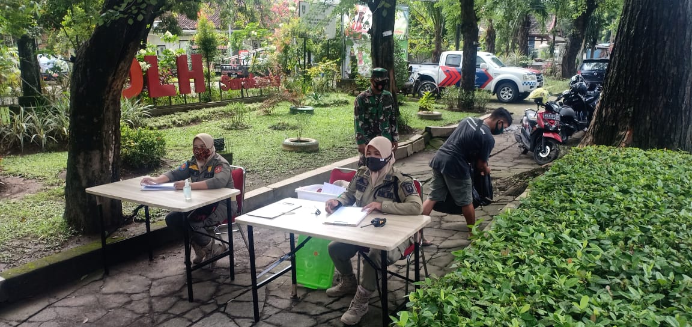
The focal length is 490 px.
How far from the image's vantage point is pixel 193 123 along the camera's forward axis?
1194 centimetres

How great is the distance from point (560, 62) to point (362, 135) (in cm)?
3011

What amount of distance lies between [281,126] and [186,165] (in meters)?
6.45

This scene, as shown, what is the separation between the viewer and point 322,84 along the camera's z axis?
16641 mm

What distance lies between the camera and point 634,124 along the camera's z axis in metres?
6.20

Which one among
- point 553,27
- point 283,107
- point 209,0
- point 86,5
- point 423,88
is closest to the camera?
point 86,5

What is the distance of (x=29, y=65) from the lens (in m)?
9.95

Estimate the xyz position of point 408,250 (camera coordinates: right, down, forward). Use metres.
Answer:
(0.50, 0.71, 3.97)

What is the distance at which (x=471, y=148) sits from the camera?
4.86m

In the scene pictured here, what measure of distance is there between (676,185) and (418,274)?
2.06m

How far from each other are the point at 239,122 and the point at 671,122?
27.2 ft

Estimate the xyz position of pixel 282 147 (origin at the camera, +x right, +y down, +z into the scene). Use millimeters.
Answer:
(-1165, -293, 9008)

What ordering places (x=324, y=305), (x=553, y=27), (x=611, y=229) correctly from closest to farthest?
(x=611, y=229), (x=324, y=305), (x=553, y=27)

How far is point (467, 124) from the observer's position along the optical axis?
16.2 feet

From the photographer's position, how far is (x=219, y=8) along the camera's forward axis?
8.11m

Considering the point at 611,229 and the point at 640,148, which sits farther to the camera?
the point at 640,148

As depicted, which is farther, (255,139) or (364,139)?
(255,139)

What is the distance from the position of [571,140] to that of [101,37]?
32.7ft

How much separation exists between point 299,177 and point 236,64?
21.0 meters

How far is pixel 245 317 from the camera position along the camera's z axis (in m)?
3.89

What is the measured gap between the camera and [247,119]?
40.3ft

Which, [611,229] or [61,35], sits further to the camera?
[61,35]

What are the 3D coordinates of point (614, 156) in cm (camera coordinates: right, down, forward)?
(275, -7, 502)
